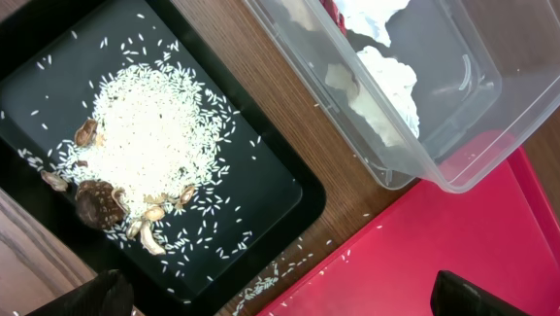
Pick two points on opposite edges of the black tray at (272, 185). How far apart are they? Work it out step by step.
Actual size: about 19.1 cm
Edges: (42, 224), (220, 63)
Apparent size = sqrt((220 - 42)^2 + (224 - 63)^2) = 240 px
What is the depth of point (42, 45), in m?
0.26
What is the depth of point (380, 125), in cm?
27.1
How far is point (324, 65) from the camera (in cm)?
29.4
